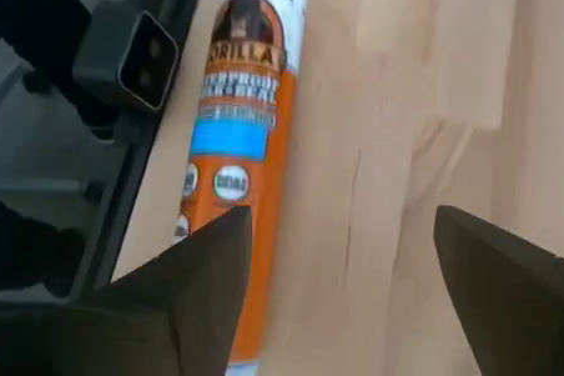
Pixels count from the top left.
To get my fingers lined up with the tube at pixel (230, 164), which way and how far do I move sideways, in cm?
left 4.7 cm
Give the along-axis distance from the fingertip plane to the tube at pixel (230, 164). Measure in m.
about 0.077 m
